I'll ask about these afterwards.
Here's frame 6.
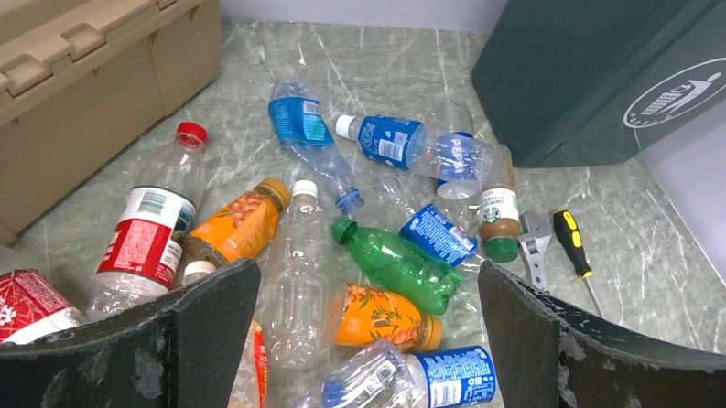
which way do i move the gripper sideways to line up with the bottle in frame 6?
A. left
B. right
A
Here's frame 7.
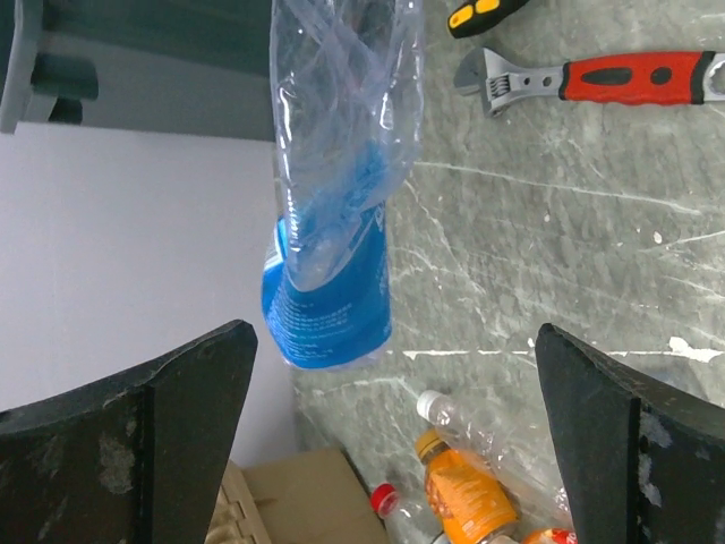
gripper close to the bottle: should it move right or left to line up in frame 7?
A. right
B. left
A
